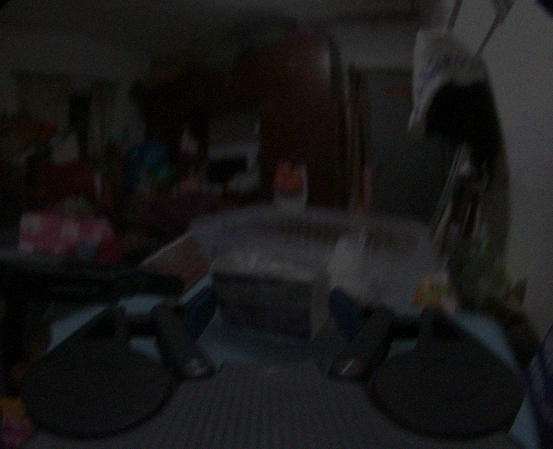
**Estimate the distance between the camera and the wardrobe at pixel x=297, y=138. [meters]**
2.36

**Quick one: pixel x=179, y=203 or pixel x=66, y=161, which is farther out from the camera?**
pixel x=66, y=161

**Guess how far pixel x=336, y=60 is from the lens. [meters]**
2.26

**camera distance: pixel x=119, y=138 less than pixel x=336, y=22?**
No.

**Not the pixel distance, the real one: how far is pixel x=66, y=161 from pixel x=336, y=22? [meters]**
3.56

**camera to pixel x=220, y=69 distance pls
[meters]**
2.52

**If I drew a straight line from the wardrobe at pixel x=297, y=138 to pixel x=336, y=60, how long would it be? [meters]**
1.03

